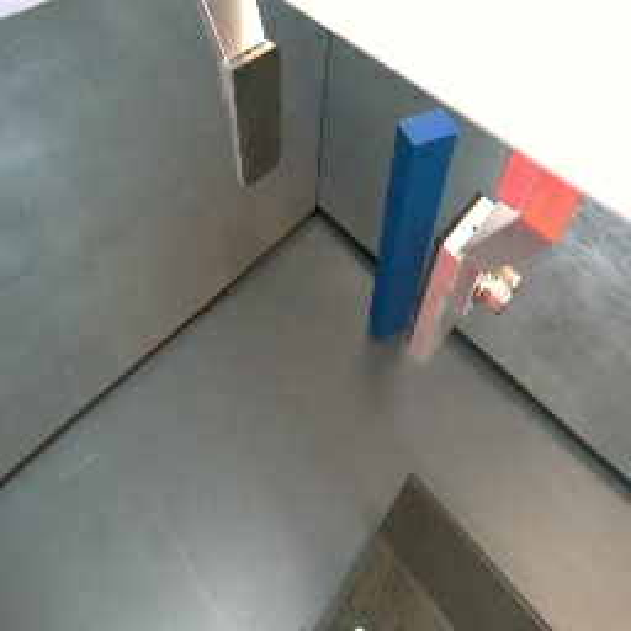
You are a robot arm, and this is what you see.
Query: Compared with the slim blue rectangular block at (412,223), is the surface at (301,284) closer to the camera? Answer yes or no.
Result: No
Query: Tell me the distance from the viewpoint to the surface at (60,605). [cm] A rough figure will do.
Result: About 25 centimeters
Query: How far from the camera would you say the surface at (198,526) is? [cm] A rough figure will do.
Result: About 27 centimeters
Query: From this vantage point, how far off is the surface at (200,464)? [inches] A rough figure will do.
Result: About 11 inches
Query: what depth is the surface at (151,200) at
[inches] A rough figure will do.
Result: About 13 inches
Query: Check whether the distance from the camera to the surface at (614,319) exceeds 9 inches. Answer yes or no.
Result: Yes
